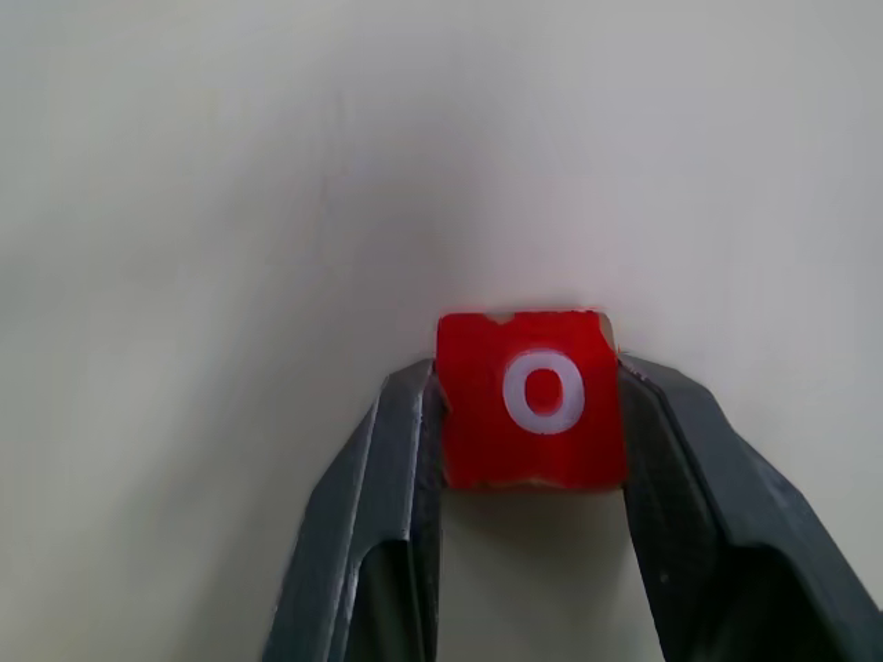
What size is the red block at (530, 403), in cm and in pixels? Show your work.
Real span ≈ 2.9 cm
Opposite edges: (529, 312), (532, 486)
Span in the image = √((532 − 529)² + (486 − 312)²) = 174 px
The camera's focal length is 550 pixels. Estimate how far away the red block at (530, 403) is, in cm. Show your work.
Depth = focal length × real span / span in the image = 550 × 2.9 / 174 = 9.2 cm
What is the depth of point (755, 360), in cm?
10.7
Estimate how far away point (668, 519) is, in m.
0.068
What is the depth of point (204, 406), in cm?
9.7
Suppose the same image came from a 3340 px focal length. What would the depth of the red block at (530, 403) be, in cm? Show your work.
Depth = focal length × real span / span in the image = 3340 × 2.9 / 174 = 55.7 cm
